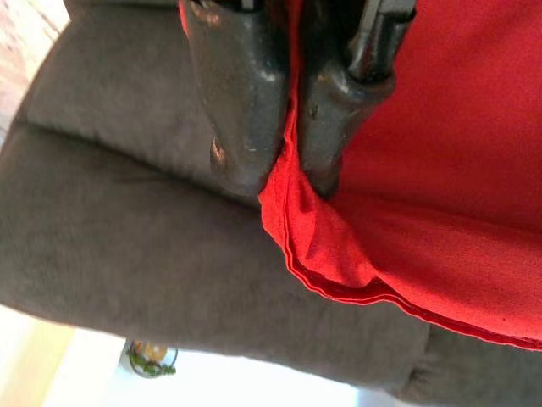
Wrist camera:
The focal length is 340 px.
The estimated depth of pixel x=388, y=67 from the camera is 55 millimetres.
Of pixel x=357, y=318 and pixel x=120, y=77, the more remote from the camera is pixel x=357, y=318.
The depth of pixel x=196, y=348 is 460 millimetres.
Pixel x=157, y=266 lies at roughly 409 millimetres from the camera.
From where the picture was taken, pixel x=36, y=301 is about 401 millimetres away.
